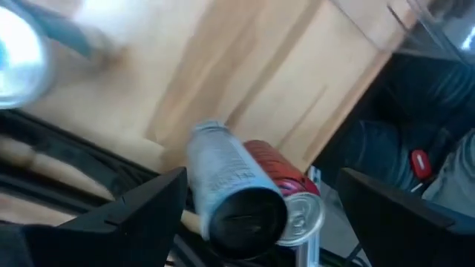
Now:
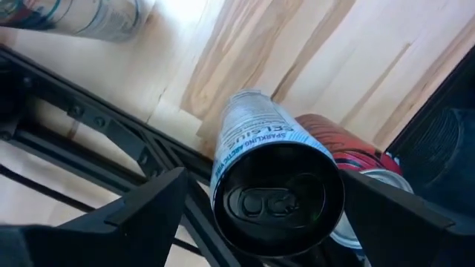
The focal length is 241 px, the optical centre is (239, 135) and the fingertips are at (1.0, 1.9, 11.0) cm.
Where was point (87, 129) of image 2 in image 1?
[49, 160]
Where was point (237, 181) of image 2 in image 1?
[222, 214]
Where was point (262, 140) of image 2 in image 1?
[237, 186]
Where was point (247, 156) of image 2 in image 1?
[228, 198]
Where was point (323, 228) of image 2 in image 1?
[273, 239]
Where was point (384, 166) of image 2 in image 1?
[307, 190]
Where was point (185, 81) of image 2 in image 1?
[149, 113]
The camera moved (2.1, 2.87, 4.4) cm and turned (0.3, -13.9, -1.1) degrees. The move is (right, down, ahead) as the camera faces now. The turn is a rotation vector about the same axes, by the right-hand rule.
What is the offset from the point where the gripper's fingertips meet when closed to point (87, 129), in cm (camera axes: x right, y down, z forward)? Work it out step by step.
Same point in image 1: (49, 160)
Lens distortion: small
Corrected for the turn = (49, 160) rotated by (-0.3, 13.9, 1.1) degrees = (129, 155)
Parallax in x = 129 - 87 = 42 px
Pixels from centre = 129 - 239 = -110 px
Depth = (focal length · move right - pixels from centre · move ahead) / parallax = (241 · 2.1 - (-110) · 4.4) / 42 = (506.1 - (-484)) / 42 = 990.1 / 42 = 23.6 cm
Right of the camera ≈ -15.1 cm
Down from the camera ≈ -0.6 cm
Offset = (right, down, depth) - fingertips = (-15.1, -0.6, 23.6) - (1.0, 1.9, 11.0) = (-16.1, -2.5, 12.6) cm
Between the fingers? no
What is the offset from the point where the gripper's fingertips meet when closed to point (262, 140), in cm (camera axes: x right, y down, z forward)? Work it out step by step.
Same point in image 1: (237, 186)
Lens distortion: small
Corrected for the turn = (237, 186) rotated by (-0.3, 13.9, 1.1) degrees = (296, 189)
Parallax in y = 189 - 140 = 49 px
Pixels from centre = 189 - 135 = 54 px
Depth = (focal length · move down - pixels from centre · move ahead) / parallax = (241 · 2.87 - 54 · 4.4) / 49 = (691.67 - 237.6) / 49 = 454.07 / 49 = 9.3 cm
Right of the camera = (x - centre x) · depth / focal length = (262 - 239) · 9.3 / 241 = 0.9 cm
Down from the camera = (y - centre y) · depth / focal length = (140 - 135) · 9.3 / 241 = 0.2 cm
Offset = (right, down, depth) - fingertips = (0.9, 0.2, 9.3) - (1.0, 1.9, 11.0) = (-0.1, -1.7, -1.7) cm
Between the fingers? no
